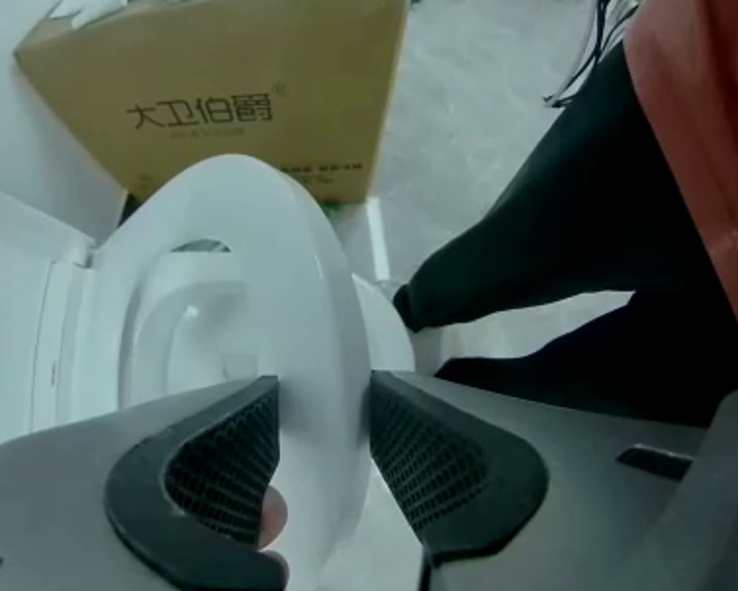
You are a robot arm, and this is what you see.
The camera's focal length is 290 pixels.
The estimated depth of the point at column 406, row 114 from the camera is ninety-five centimetres.
Of the point at column 492, row 6 and the point at column 263, row 6, the camera is closer to the point at column 263, row 6.
The distance from the camera to the point at column 437, row 241 comes out to eighty-six centimetres.
From the viewpoint, the point at column 480, row 26 is farther than the point at column 138, row 134 by approximately sixty-eight centimetres.
Along the camera's viewing axis, the point at column 59, row 214 is forty-four centimetres out.
